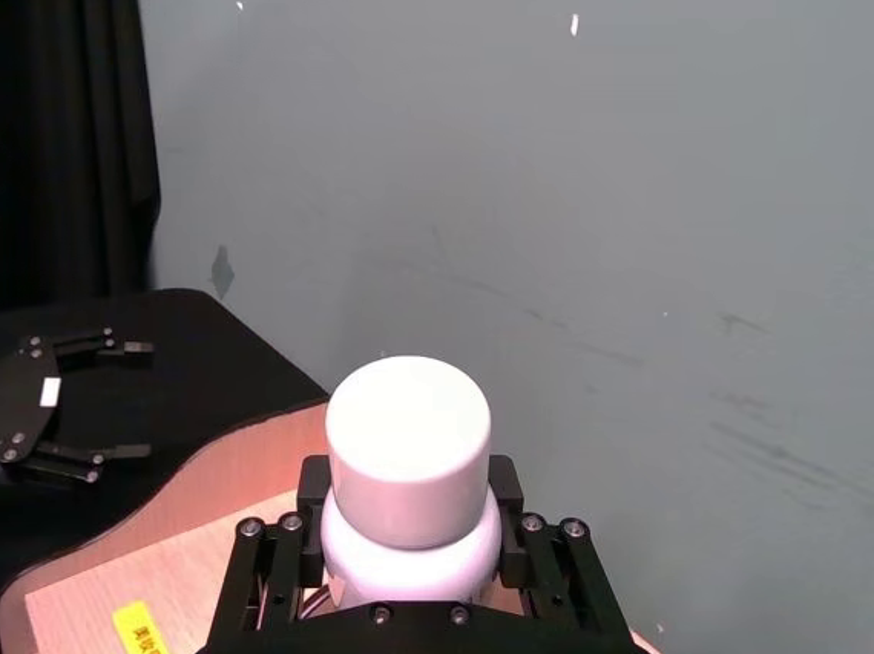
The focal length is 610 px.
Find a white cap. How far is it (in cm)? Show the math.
Pixel: (408, 425)
Edge pixels: (408, 357), (408, 547)
Size in pixels = 547 − 357 = 190 px
Actual size ≈ 4.0 cm
Distance = focal length × actual size ÷ size in pixels = 610 × 4.0 ÷ 190 = 12.8 cm
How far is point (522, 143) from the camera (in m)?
0.402
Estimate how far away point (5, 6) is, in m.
0.800
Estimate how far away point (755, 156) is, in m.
0.294
